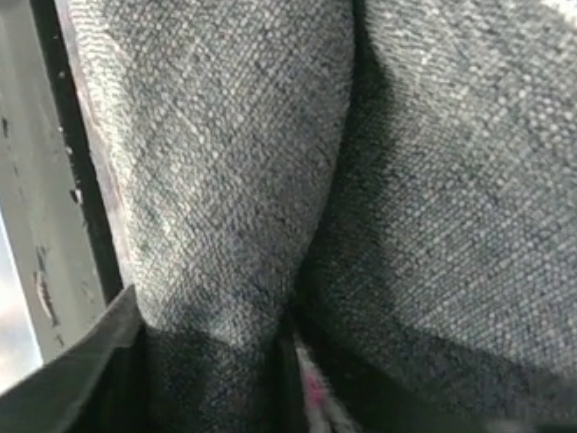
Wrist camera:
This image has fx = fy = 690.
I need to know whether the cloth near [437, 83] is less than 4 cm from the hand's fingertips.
no
